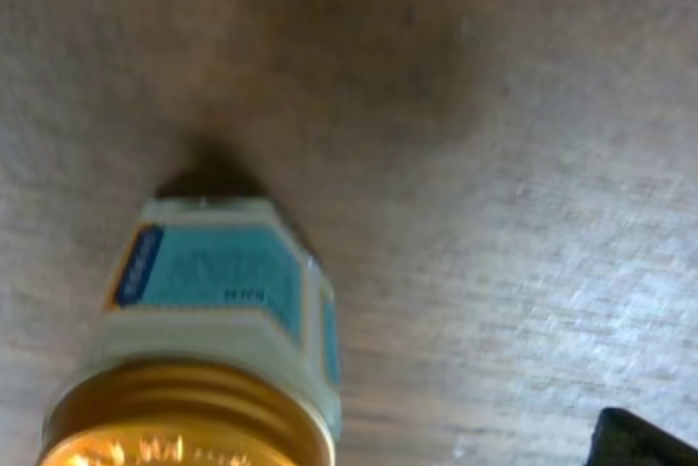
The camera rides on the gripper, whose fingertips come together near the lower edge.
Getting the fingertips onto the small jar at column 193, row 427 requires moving 11 mm left, 15 mm up and 12 mm back.
